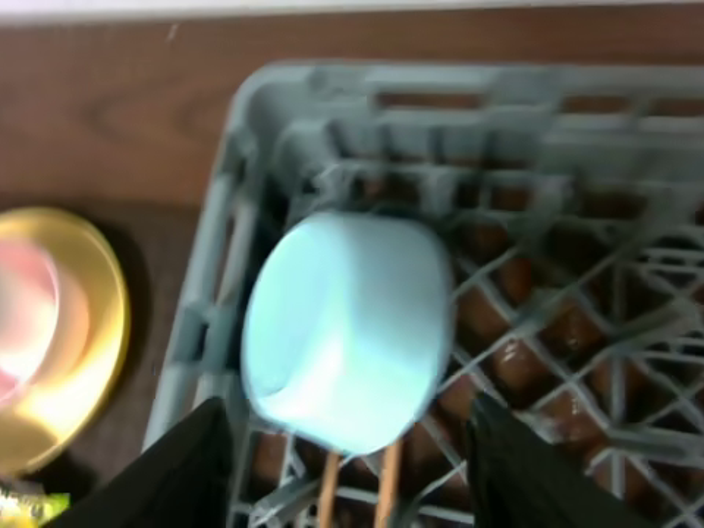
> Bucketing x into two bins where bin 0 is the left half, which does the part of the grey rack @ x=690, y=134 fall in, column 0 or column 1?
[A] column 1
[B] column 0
A
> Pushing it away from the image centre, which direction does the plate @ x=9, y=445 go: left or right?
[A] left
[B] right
A
